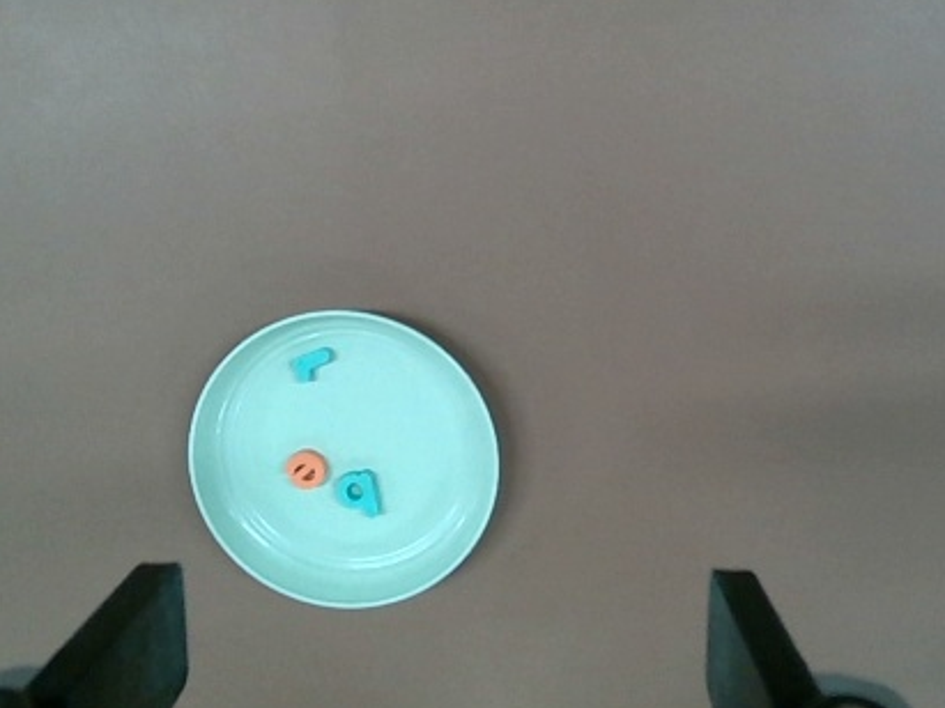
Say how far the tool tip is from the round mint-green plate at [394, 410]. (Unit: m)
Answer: ~0.421 metres
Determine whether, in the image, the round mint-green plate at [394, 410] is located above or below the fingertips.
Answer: above
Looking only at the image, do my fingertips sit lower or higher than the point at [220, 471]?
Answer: lower
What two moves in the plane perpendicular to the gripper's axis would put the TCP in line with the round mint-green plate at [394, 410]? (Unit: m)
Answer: left 0.063 metres; down 0.082 metres
